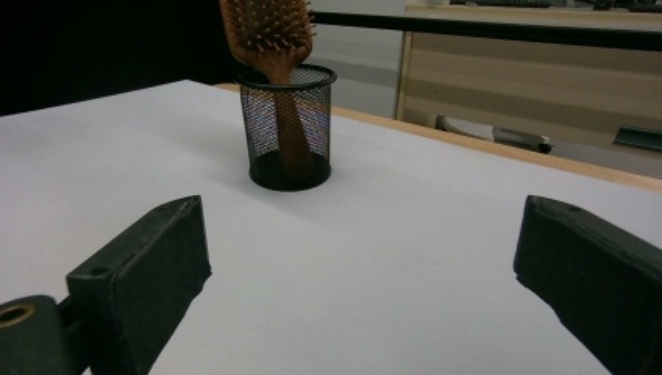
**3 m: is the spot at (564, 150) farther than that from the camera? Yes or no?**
no

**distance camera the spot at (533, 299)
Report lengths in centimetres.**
21.0

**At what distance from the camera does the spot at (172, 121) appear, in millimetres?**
475

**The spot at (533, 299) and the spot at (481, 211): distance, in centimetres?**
9.9

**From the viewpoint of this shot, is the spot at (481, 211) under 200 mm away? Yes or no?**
no

